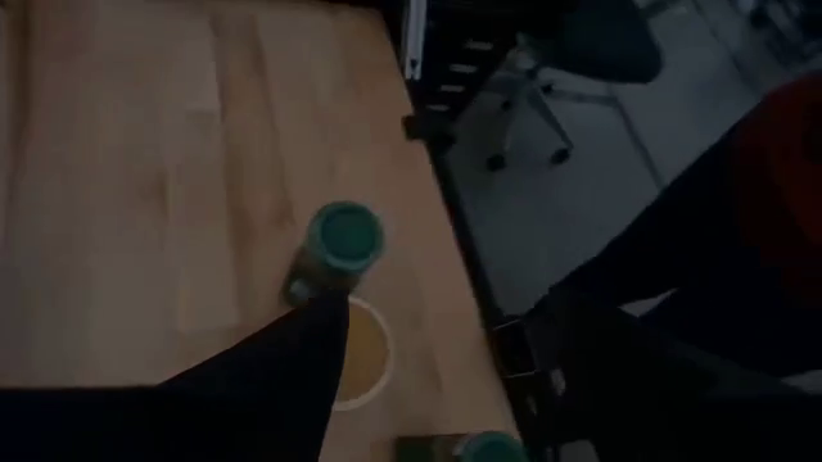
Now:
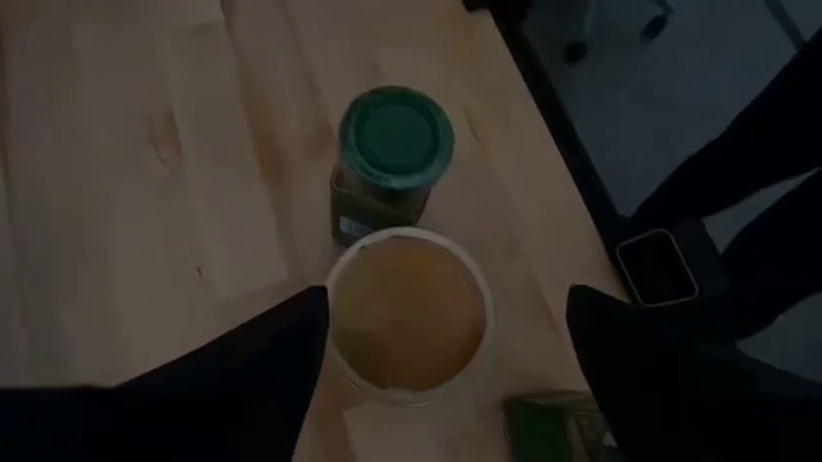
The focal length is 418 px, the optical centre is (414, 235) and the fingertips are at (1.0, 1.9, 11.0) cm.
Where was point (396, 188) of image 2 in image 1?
[342, 269]
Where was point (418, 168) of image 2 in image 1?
[358, 258]
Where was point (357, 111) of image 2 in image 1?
[323, 214]
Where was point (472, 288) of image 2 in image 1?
[382, 341]
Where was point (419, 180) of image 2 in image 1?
[358, 266]
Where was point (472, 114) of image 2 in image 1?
[399, 219]
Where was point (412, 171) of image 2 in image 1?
[355, 259]
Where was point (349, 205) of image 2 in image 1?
[304, 275]
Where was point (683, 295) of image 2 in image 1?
[528, 370]
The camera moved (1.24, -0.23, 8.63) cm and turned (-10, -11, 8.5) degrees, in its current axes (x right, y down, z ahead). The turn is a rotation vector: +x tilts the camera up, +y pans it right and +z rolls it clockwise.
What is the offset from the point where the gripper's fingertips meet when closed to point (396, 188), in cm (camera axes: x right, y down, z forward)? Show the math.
Same point in image 1: (342, 269)
Lens distortion: small
Without the rotation = (342, 269) rotated by (10, 11, -8.5) degrees = (423, 200)
Parallax in x = 423 - 396 = 27 px
Pixels from centre = 423 - 414 = 9 px
Depth = (focal length * move right - pixels from centre * move ahead) / parallax = (418 * 1.24 - 9 * 8.63) / 27 = (518.32 - 77.67) / 27 = 440.65 / 27 = 16.3 cm
Right of the camera = (x - centre x) * depth / focal length = (396 - 414) * 16.3 / 418 = -0.7 cm
Down from the camera = (y - centre y) * depth / focal length = (188 - 235) * 16.3 / 418 = -1.8 cm
From the fingertips = (right, down, depth) - fingertips = (-0.7, -1.8, 16.3) - (1.0, 1.9, 11.0) = (-1.7, -3.7, 5.3) cm
Between the fingers? no
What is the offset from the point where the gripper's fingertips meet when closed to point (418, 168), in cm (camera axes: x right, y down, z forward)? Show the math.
Same point in image 1: (358, 258)
Lens distortion: small
Without the rotation = (358, 258) rotated by (10, 11, -8.5) degrees = (437, 187)
Parallax in x = 437 - 418 = 19 px
Pixels from centre = 437 - 414 = 23 px
Depth = (focal length * move right - pixels from centre * move ahead) / parallax = (418 * 1.24 - 23 * 8.63) / 19 = (518.32 - 198.49) / 19 = 319.83 / 19 = 16.8 cm
Right of the camera = (x - centre x) * depth / focal length = (418 - 414) * 16.8 / 418 = 0.2 cm
Down from the camera = (y - centre y) * depth / focal length = (168 - 235) * 16.8 / 418 = -2.7 cm
From the fingertips = (right, down, depth) - fingertips = (0.2, -2.7, 16.8) - (1.0, 1.9, 11.0) = (-0.8, -4.6, 5.8) cm
Between the fingers? no
